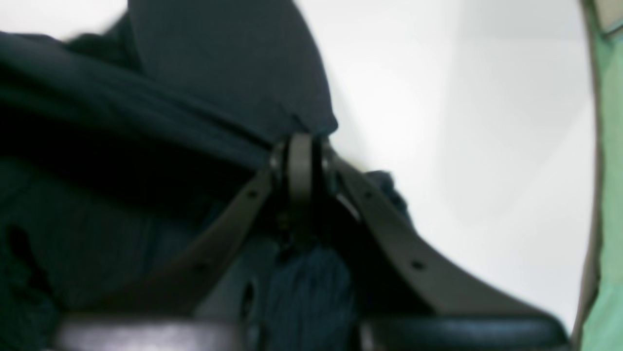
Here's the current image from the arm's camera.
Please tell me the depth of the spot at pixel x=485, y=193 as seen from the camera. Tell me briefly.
Close to 211 mm.

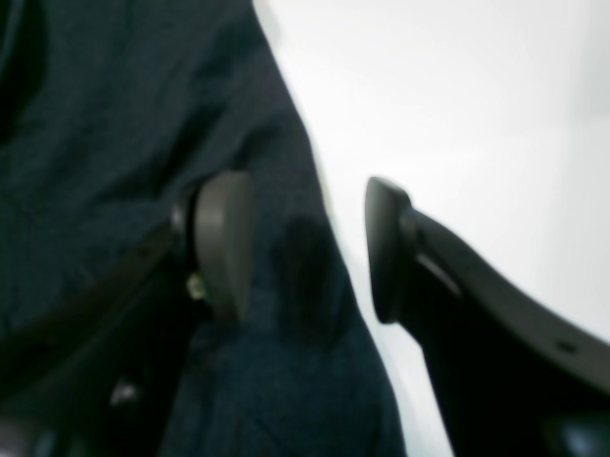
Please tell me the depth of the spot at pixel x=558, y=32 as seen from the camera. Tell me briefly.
Close to 147 mm.

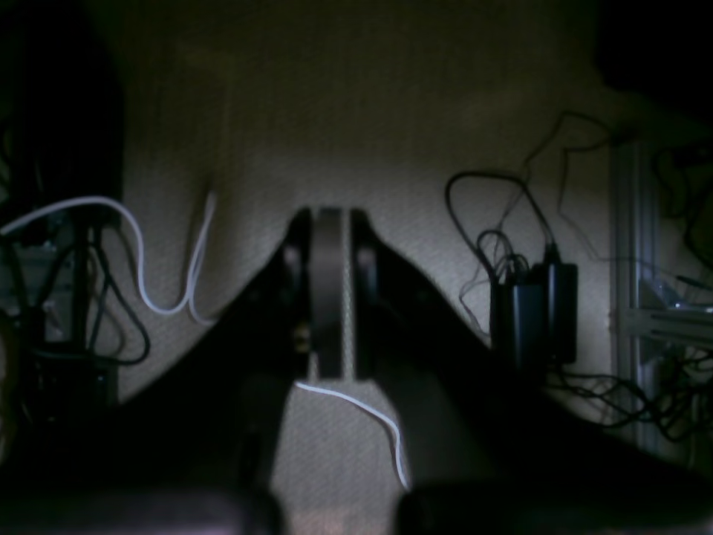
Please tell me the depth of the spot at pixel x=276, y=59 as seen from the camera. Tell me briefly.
Close to 690 mm.

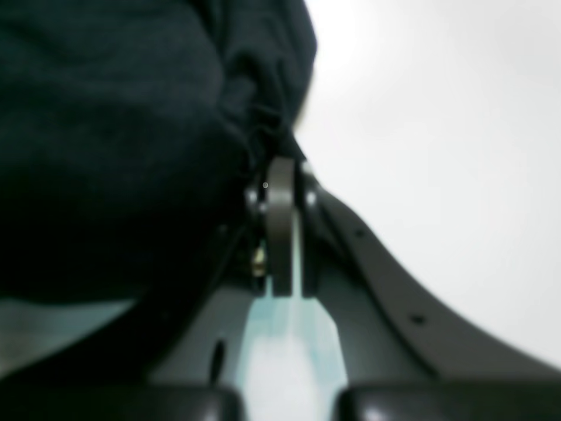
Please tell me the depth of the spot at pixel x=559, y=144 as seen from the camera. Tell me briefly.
Close to 131 mm.

